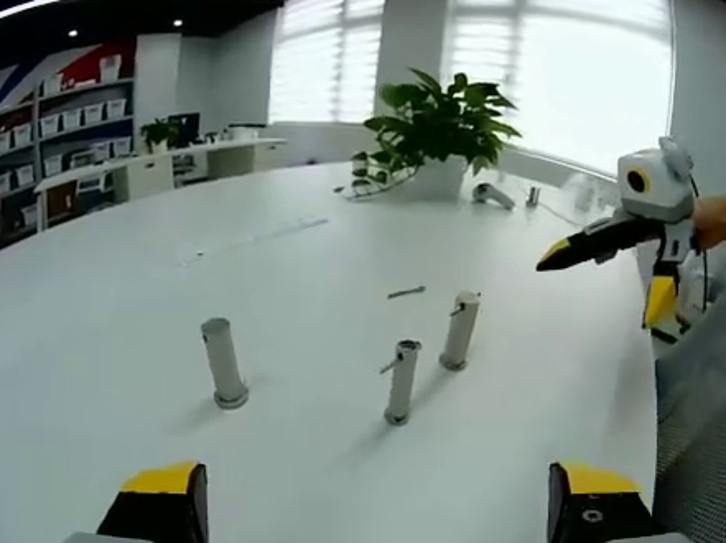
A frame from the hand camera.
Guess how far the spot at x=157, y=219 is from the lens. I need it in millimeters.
645
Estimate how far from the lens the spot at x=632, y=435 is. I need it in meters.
0.200
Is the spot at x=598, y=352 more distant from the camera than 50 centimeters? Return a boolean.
False
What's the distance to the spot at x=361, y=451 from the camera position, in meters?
0.198
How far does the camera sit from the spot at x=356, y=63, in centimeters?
297.0
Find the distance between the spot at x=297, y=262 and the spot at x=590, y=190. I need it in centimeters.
130.7
